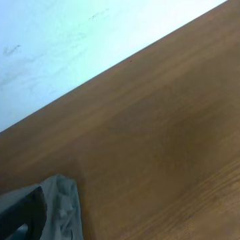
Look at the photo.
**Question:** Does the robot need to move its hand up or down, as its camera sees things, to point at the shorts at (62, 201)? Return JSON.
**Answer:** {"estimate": "down"}

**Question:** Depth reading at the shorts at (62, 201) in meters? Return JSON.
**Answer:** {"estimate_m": 0.398}

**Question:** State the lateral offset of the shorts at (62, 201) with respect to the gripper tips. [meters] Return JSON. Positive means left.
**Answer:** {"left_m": 0.167}

